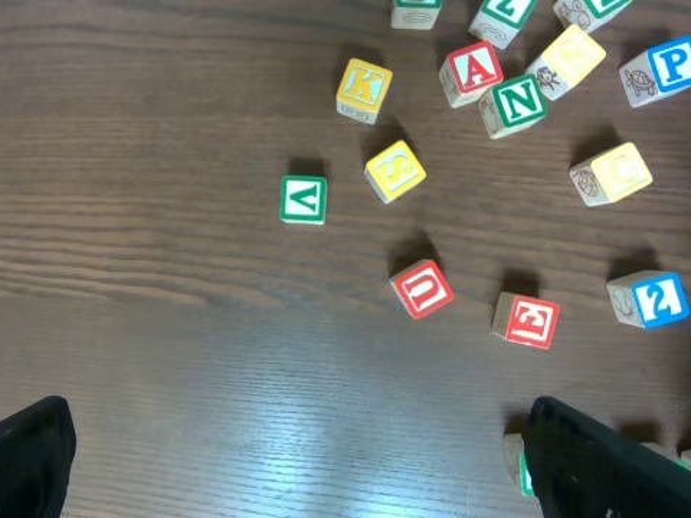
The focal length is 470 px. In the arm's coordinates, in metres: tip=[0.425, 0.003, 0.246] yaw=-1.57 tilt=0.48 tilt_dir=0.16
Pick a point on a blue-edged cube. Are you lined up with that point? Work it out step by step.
Blue-edged cube: pixel (647, 294)
Spot straight below the gripper: (320, 312)
Offset right in the picture: about 0.211 m
Offset up in the picture: about 0.018 m
Picture right, in the arm's axes = (cos(yaw), sin(yaw)) = (cos(-1.57), sin(-1.57)) = (0.001, -1.000)
Picture up, in the arm's axes = (-sin(yaw), cos(yaw)) = (1.000, 0.001)
Move = offset right * picture right + offset up * picture up = 0.211 * (0.001, -1.000) + 0.018 * (1.000, 0.001) = (0.018, -0.211) m
New position = tip + move = (0.425, 0.003) + (0.018, -0.211) = (0.443, -0.208) m
Distance to move = sqrt(0.018^2 + (-0.211)^2) = 0.212 m
Lined up (within 0.02 m)? 0.212 >= 0.02, so no
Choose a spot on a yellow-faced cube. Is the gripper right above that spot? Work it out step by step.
Yellow-faced cube: pixel (395, 171)
Spot straight below the gripper: (320, 312)
Offset right in the picture: about 0.049 m
Offset up in the picture: about 0.097 m
Picture right, in the arm's axes = (cos(yaw), sin(yaw)) = (cos(-1.57), sin(-1.57)) = (0.001, -1.000)
Picture up, in the arm's axes = (-sin(yaw), cos(yaw)) = (1.000, 0.001)
Move = offset right * picture right + offset up * picture up = 0.049 * (0.001, -1.000) + 0.097 * (1.000, 0.001) = (0.097, -0.049) m
New position = tip + move = (0.425, 0.003) + (0.097, -0.049) = (0.522, -0.046) m
Distance to move = sqrt(0.097^2 + (-0.049)^2) = 0.109 m
Lined up (within 0.02 m)? 0.109 >= 0.02, so no
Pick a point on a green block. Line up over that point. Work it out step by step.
Green block: pixel (301, 187)
Spot straight below the gripper: (320, 312)
Offset right in the picture: about -0.013 m
Offset up in the picture: about 0.087 m
Picture right, in the arm's axes = (cos(yaw), sin(yaw)) = (cos(-1.57), sin(-1.57)) = (0.001, -1.000)
Picture up, in the arm's axes = (-sin(yaw), cos(yaw)) = (1.000, 0.001)
Move = offset right * picture right + offset up * picture up = -0.013 * (0.001, -1.000) + 0.087 * (1.000, 0.001) = (0.087, 0.013) m
New position = tip + move = (0.425, 0.003) + (0.087, 0.013) = (0.512, 0.016) m
Distance to move = sqrt(0.087^2 + 0.013^2) = 0.088 m
Lined up to begin with (within 0.02 m)? 0.088 >= 0.02, so no
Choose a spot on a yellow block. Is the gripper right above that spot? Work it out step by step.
Yellow block: pixel (573, 55)
Spot straight below the gripper: (320, 312)
Offset right in the picture: about 0.163 m
Offset up in the picture: about 0.172 m
Picture right, in the arm's axes = (cos(yaw), sin(yaw)) = (cos(-1.57), sin(-1.57)) = (0.001, -1.000)
Picture up, in the arm's axes = (-sin(yaw), cos(yaw)) = (1.000, 0.001)
Move = offset right * picture right + offset up * picture up = 0.163 * (0.001, -1.000) + 0.172 * (1.000, 0.001) = (0.172, -0.163) m
New position = tip + move = (0.425, 0.003) + (0.172, -0.163) = (0.597, -0.160) m
Distance to move = sqrt(0.172^2 + (-0.163)^2) = 0.237 m
Lined up (within 0.02 m)? 0.237 >= 0.02, so no
